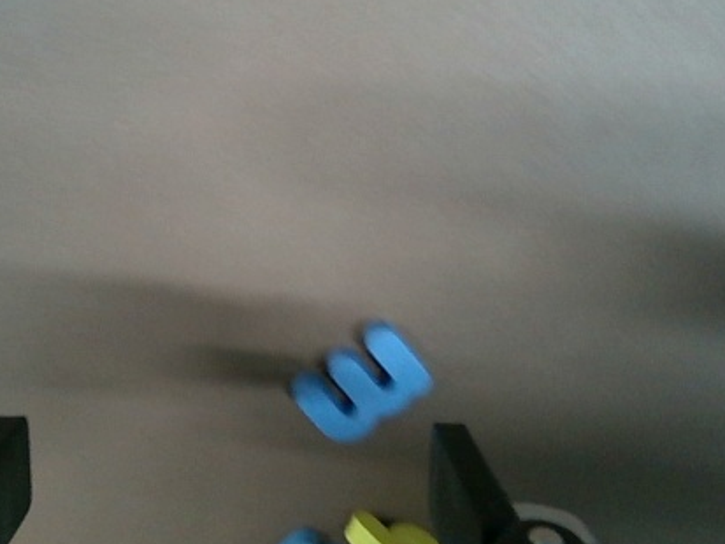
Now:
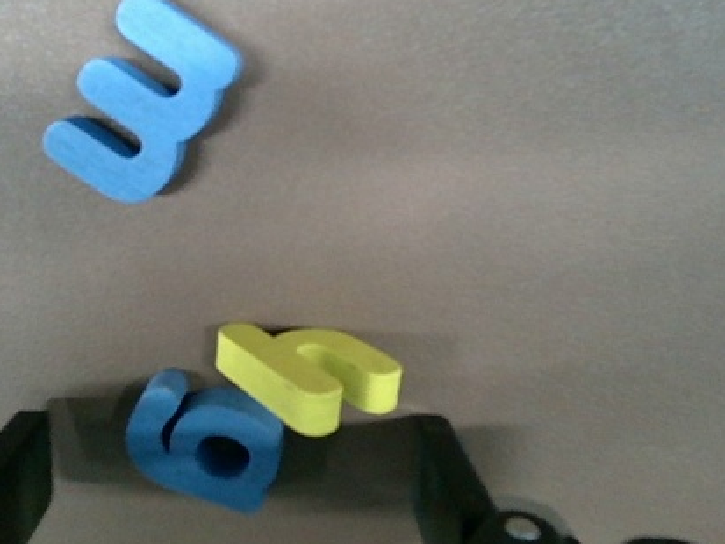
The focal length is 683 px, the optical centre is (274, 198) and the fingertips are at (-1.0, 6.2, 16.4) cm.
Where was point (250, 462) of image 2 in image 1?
out of view
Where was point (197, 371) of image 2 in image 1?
[329, 533]
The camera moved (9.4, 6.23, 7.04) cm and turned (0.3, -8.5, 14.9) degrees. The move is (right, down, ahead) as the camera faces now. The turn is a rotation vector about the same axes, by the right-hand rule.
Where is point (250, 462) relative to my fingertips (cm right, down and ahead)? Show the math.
Same point in image 1: out of view, so can't triangulate
Estimated depth: about 14.2 cm
Right of the camera = (x - centre x) * depth / focal length = (250 - 274) * 14.2 / 683 = -0.5 cm
Down from the camera = (y - centre y) * depth / focal length = (462 - 198) * 14.2 / 683 = 5.5 cm
From the fingertips = (right, down, depth) - fingertips = (-0.5, 5.5, 14.2) - (-1.0, 6.2, 16.4) = (0.5, -0.7, -2.2) cm
Between the fingers? yes
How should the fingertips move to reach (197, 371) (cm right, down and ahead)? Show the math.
Same point in image 1: (329, 533)
Lens distortion: small
Without the rotation = (329, 533) rotated by (-0.3, 8.5, -14.9) degrees = (521, 509)
Parallax in x = 521 - 197 = 324 px
Pixels from centre = 521 - 274 = 247 px
Depth = (focal length * move right - pixels from centre * move ahead) / parallax = (683 * 9.4 - 247 * 7.04) / 324 = (6420.2 - 1738.88) / 324 = 4681.32 / 324 = 14.4 cm
Right of the camera = (x - centre x) * depth / focal length = (197 - 274) * 14.4 / 683 = -1.6 cm
Down from the camera = (y - centre y) * depth / focal length = (371 - 198) * 14.4 / 683 = 3.6 cm
From the fingertips = (right, down, depth) - fingertips = (-1.6, 3.6, 14.4) - (-1.0, 6.2, 16.4) = (-0.6, -2.6, -2.0) cm
Between the fingers? no
